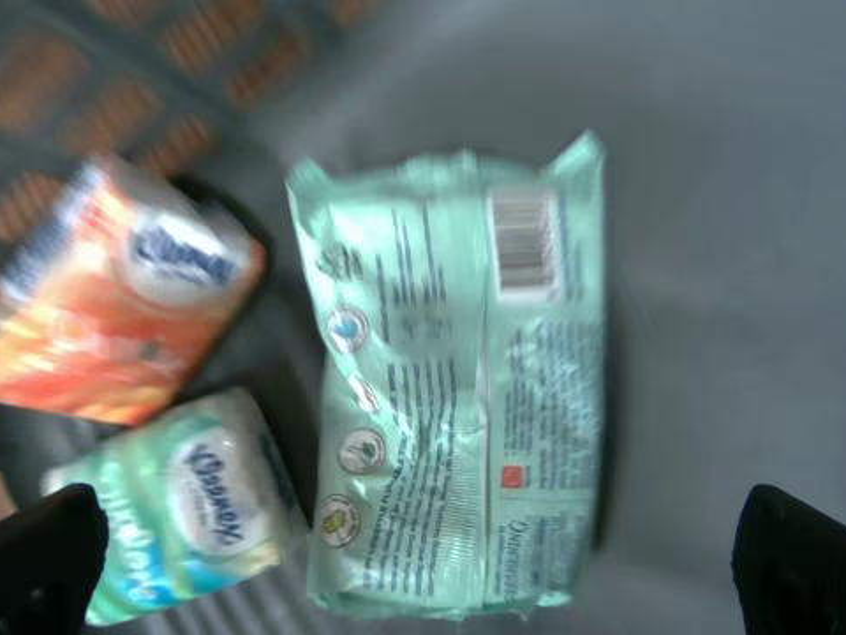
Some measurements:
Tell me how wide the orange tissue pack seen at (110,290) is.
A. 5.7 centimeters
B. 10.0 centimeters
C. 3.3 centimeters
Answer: A. 5.7 centimeters
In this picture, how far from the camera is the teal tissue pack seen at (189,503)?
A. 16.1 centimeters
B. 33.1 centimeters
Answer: A. 16.1 centimeters
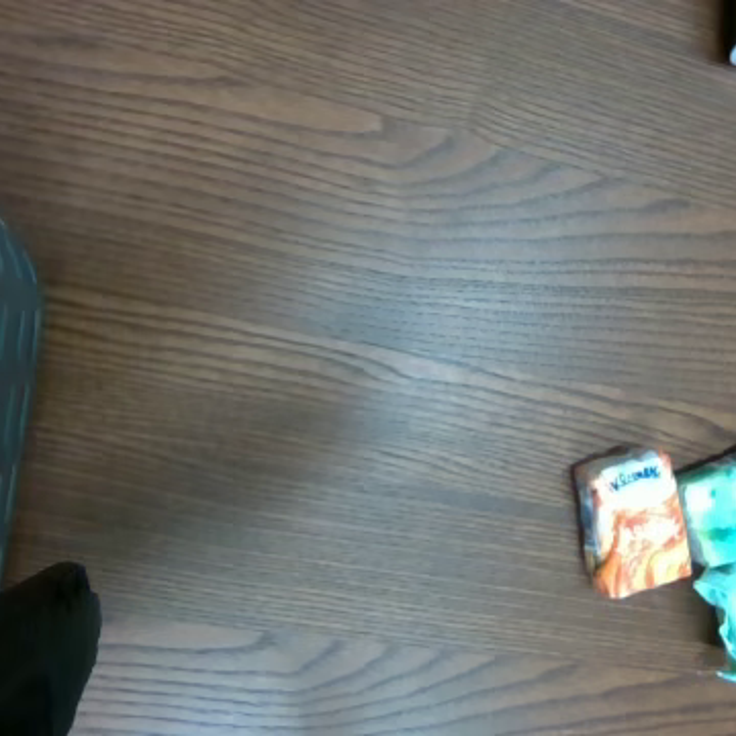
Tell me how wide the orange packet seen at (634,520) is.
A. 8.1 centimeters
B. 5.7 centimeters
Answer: B. 5.7 centimeters
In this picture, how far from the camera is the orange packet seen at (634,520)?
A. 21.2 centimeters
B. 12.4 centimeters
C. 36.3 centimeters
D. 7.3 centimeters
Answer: C. 36.3 centimeters
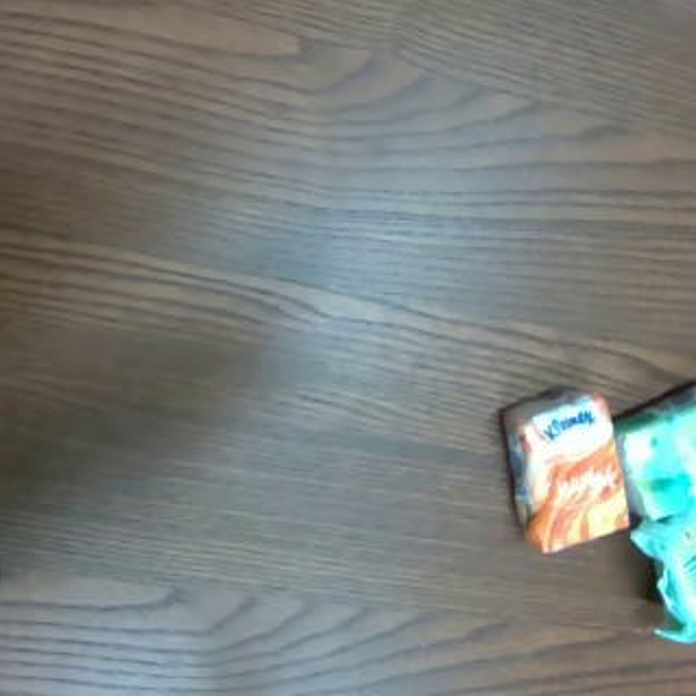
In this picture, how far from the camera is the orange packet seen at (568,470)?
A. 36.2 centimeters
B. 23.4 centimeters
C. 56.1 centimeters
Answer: A. 36.2 centimeters
